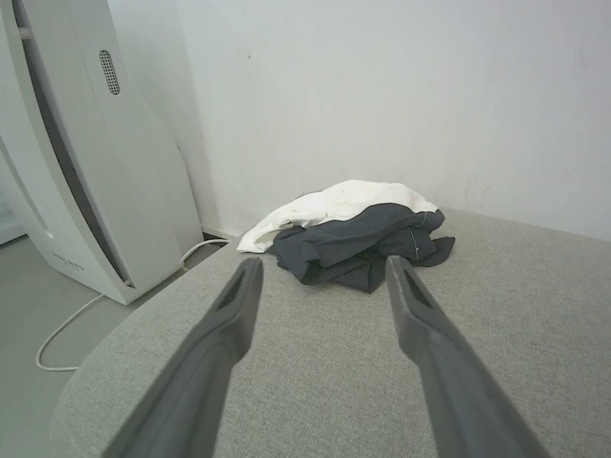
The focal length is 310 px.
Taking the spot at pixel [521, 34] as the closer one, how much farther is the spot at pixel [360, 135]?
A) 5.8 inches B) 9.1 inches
B)
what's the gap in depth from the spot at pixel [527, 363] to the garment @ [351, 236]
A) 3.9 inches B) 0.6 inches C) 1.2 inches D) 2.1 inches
A)
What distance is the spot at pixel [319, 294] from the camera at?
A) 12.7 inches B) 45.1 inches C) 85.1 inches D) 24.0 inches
A)
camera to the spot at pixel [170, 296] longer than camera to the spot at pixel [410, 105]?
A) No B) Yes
A)
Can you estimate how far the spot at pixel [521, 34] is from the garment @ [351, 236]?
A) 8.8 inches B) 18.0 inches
B)
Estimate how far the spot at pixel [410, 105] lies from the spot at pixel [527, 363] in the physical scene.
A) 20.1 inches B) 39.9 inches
A)
